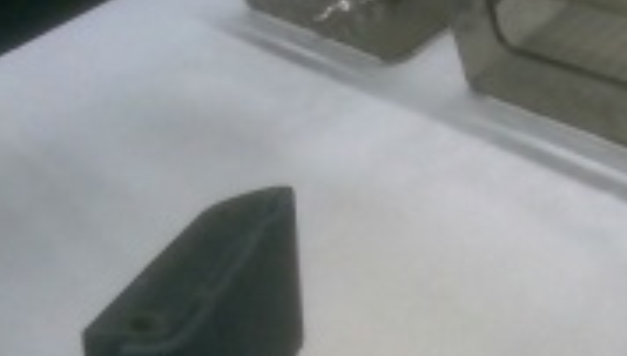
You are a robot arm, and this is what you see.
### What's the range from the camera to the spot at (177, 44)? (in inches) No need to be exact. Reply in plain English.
In this image, the depth of the spot at (177, 44) is roughly 19 inches.

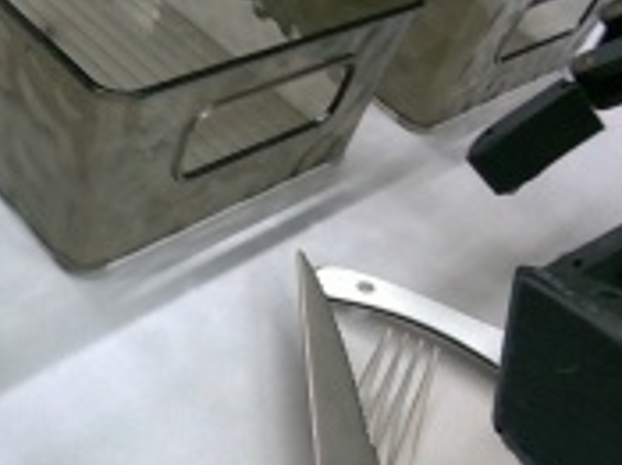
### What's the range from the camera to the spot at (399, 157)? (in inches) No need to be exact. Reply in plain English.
In this image, the depth of the spot at (399, 157) is roughly 14 inches.

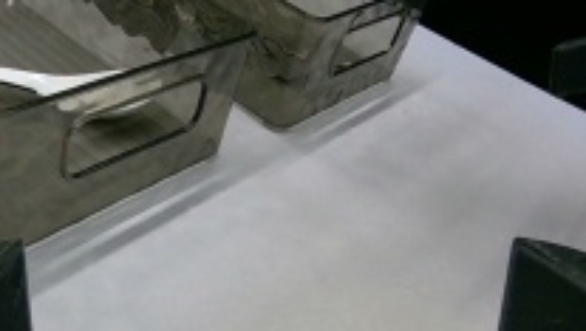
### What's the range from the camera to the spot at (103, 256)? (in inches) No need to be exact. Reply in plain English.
In this image, the depth of the spot at (103, 256) is roughly 10 inches.

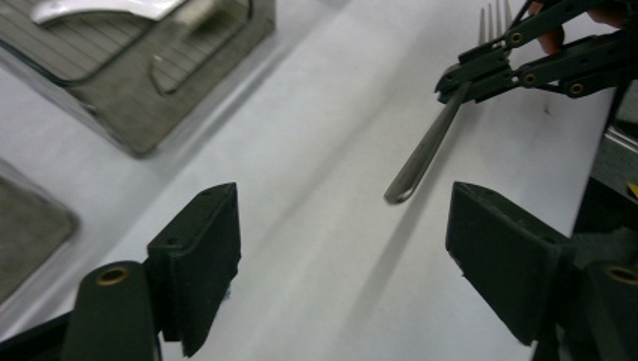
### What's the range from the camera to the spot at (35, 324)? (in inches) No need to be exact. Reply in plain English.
In this image, the depth of the spot at (35, 324) is roughly 7 inches.

